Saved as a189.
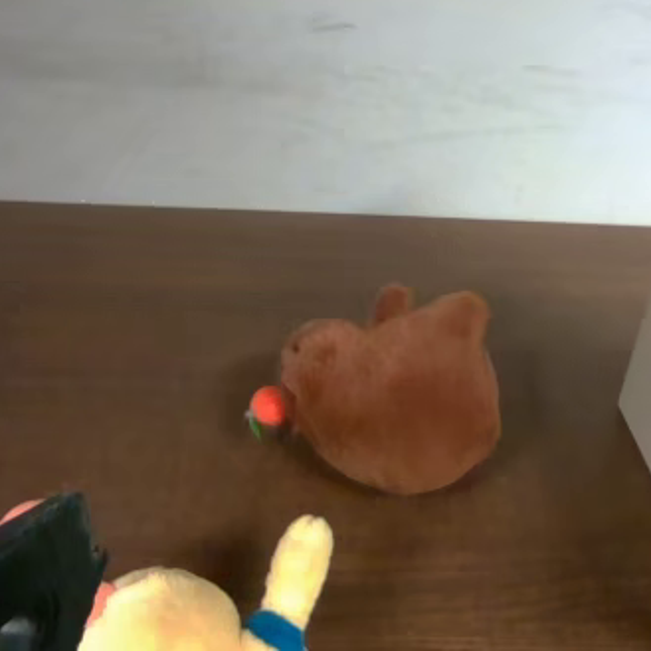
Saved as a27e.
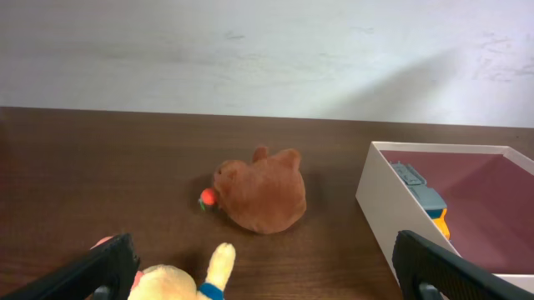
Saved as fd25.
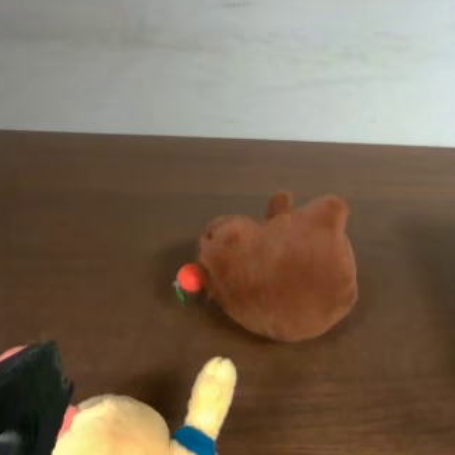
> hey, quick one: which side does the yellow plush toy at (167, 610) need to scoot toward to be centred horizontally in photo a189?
right
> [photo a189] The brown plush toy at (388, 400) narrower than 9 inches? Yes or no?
yes
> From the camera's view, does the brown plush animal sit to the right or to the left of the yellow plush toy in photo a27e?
right
